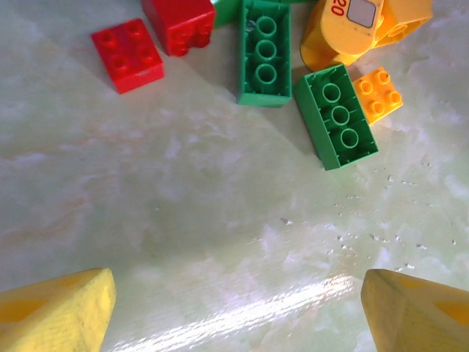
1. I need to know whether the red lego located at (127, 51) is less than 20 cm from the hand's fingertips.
yes
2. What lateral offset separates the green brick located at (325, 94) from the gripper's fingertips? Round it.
right 6 cm
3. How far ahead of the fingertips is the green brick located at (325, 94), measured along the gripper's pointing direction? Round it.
approximately 13 cm
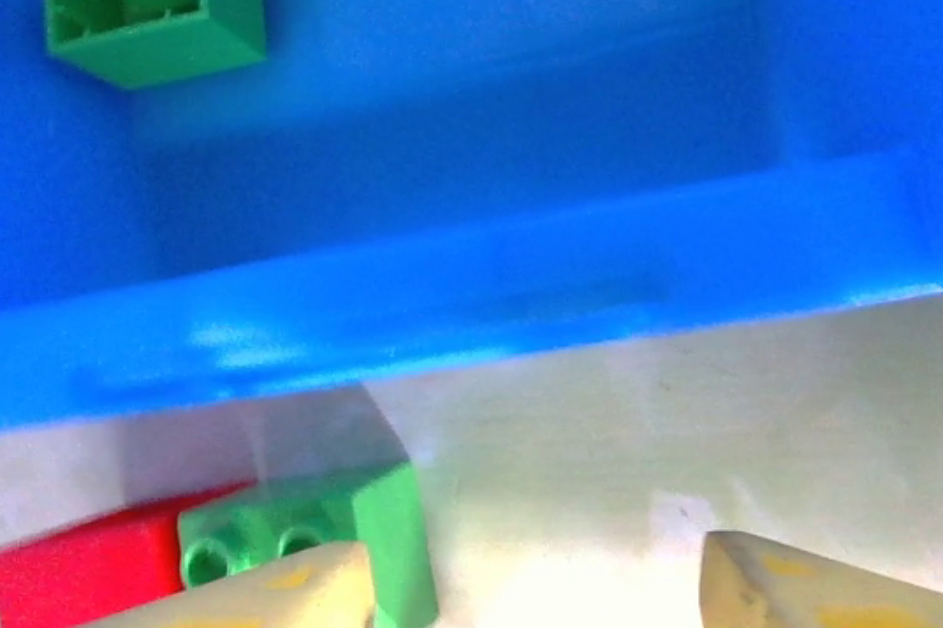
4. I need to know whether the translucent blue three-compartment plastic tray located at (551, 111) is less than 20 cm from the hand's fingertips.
yes
